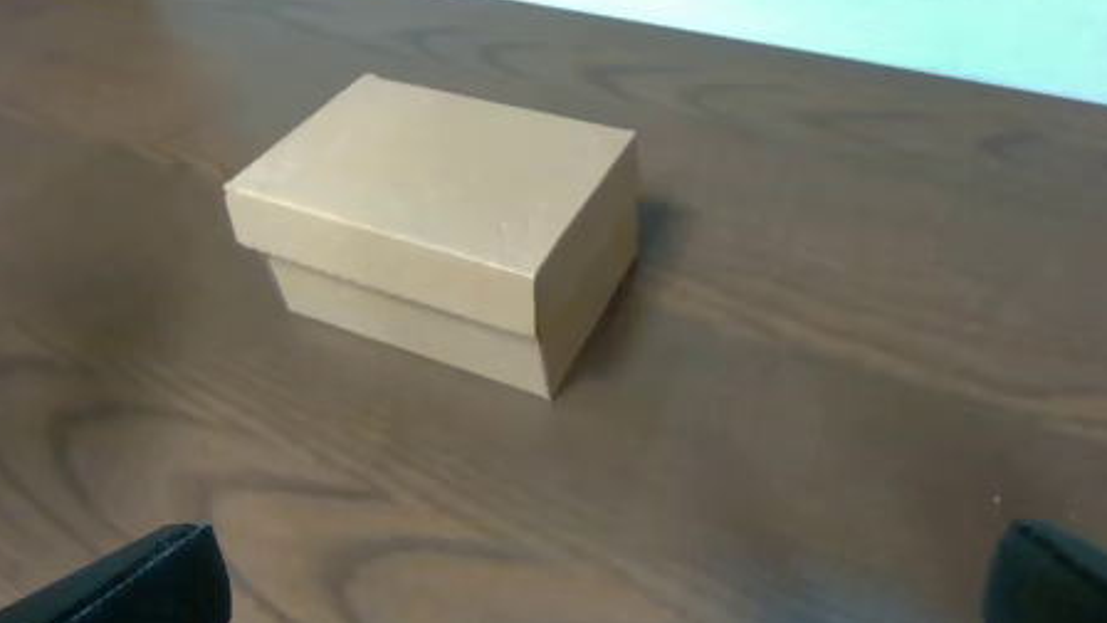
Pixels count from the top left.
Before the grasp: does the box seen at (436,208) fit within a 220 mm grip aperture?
Yes
